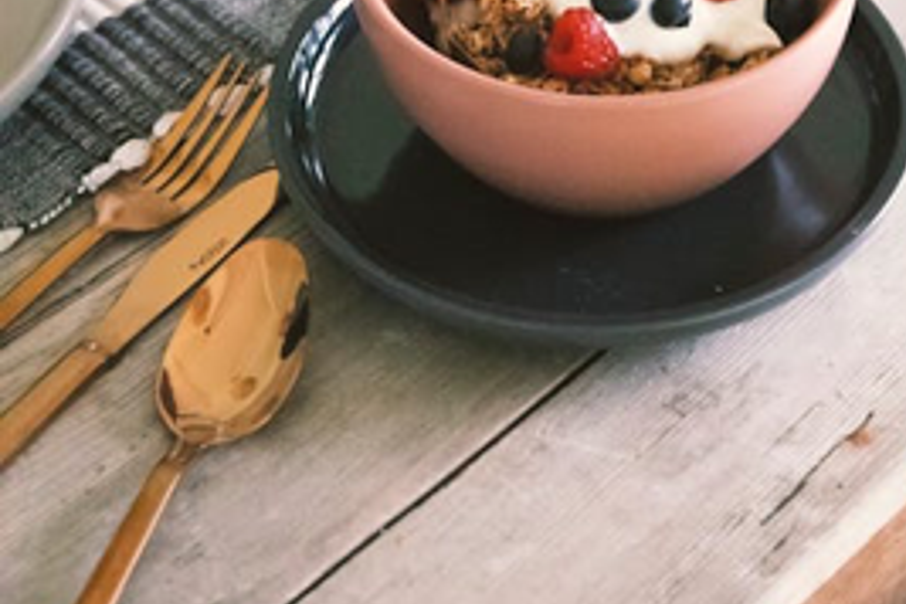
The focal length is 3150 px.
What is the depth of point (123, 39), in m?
1.05
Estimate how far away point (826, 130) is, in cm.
99.4
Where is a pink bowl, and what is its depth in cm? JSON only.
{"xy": [602, 127], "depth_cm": 90.9}
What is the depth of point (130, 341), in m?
0.94
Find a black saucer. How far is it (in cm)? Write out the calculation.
Pixel: (578, 259)
Opposite edges: (286, 184), (877, 212)
Size in pixels = √((877 - 286)² + (212 - 184)²) = 592 px
Real size ≈ 18.0 cm
Distance from the camera = focal length × real size / size in pixels = 3150 × 18.0 / 592 = 95.8 cm
